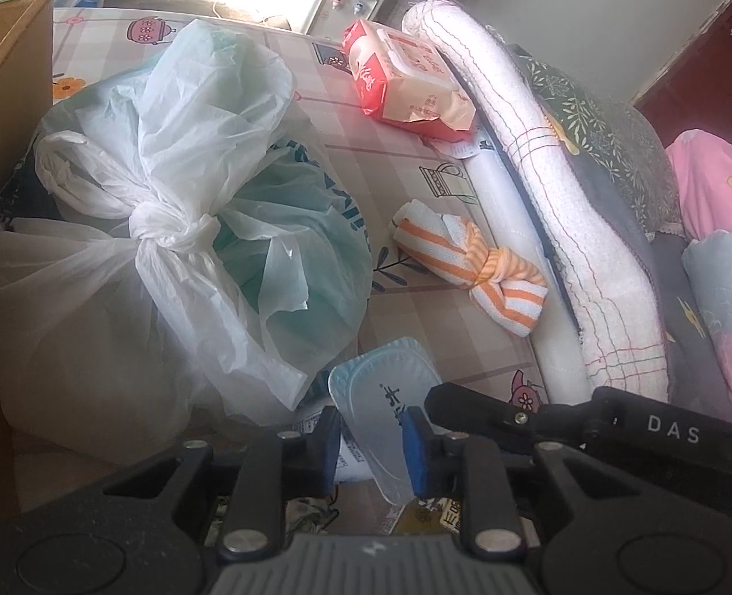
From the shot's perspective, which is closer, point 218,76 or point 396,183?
point 218,76

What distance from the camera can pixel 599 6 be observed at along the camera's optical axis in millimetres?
1619

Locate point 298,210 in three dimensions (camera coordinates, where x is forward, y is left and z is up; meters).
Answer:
(0.183, 0.029, 0.038)

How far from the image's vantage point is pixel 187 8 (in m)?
1.278

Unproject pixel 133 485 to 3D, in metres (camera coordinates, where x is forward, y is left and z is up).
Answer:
(0.073, 0.048, -0.038)

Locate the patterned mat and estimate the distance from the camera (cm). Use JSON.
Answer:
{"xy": [468, 346], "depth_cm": 30.0}

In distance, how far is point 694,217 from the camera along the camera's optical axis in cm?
61.2

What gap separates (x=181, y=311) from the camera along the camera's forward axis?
5.41 inches

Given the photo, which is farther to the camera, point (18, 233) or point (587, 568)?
point (18, 233)

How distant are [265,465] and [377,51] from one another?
1.382 ft

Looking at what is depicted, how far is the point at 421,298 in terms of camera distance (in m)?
0.306

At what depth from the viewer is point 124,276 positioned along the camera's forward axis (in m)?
0.135

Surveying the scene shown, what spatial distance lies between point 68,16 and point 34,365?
44.7 cm

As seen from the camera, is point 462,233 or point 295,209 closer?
point 295,209

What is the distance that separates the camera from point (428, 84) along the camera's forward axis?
38.5 centimetres

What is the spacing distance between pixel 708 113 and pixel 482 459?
291.9cm

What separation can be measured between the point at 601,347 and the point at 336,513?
0.245 metres

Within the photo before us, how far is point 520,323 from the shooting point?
11.51 inches

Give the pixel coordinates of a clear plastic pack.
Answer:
[388, 401]
